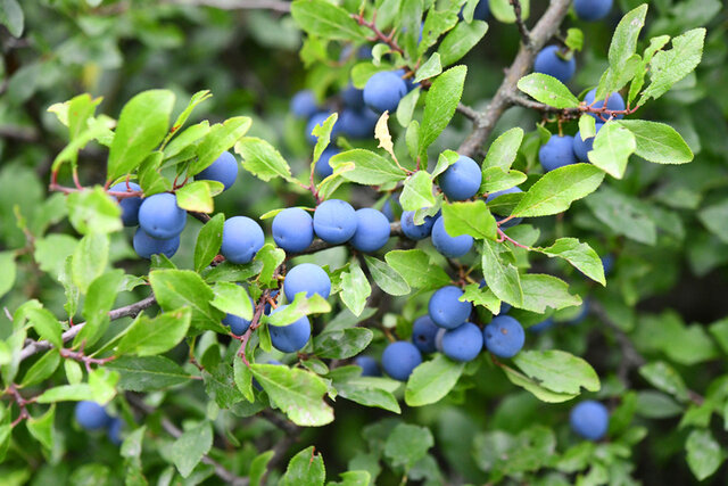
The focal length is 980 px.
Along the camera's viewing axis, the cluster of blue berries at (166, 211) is 258 millimetres out.
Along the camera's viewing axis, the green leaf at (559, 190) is 269 millimetres out.
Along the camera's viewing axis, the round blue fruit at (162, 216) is 258 millimetres out.
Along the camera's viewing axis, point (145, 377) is 291 millimetres out.
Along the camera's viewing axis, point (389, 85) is 314 millimetres out.
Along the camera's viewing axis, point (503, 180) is 273 millimetres out.
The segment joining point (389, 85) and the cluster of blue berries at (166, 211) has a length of 92 millimetres.
